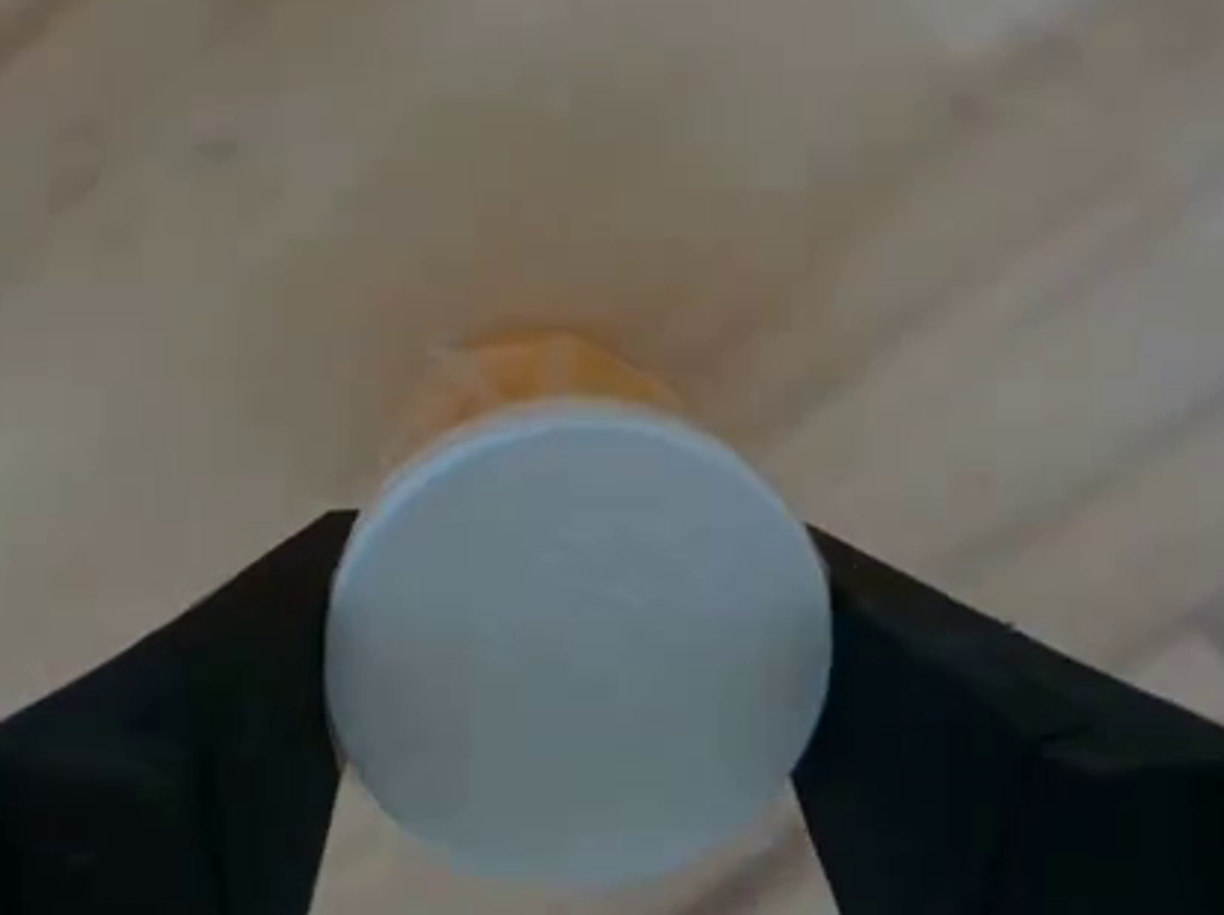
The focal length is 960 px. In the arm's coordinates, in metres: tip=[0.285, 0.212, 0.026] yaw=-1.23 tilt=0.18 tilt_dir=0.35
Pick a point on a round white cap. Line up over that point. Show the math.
Round white cap: pixel (582, 635)
Going straight down, the gripper lands at: (569, 566)
Offset right in the image ~ -0.001 m
Offset up in the image ~ 0.005 m, after correcting for the viewing angle (in raw pixels, the point is below the landing spot)
Image right, in the arm's axes = (cos(yaw), sin(yaw)) = (cos(-1.23), sin(-1.23)) = (0.334, -0.942)
Image up, in the arm's axes = (-sin(yaw), cos(yaw)) = (0.942, 0.334)
Move = offset right * image right + offset up * image up = -0.001 * (0.334, -0.942) + 0.005 * (0.942, 0.334) = (0.004, 0.003) m
New position = tip + move = (0.285, 0.212) + (0.004, 0.003) = (0.289, 0.215) m
Length of the move = sqrt(0.004**2 + 0.003**2) = 0.005 m
Lined up before the move (within 0.02 m)? 0.005 < 0.02, so yes
